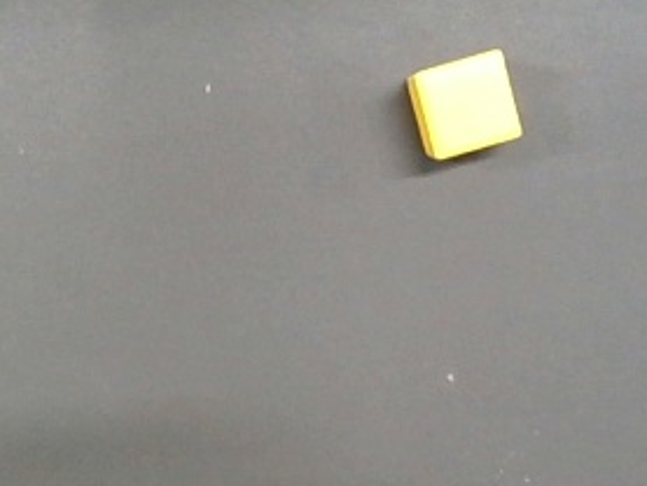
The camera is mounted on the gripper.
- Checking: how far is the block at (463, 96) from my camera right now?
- 49.8 centimetres, roughly.
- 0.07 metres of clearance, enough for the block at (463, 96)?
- yes
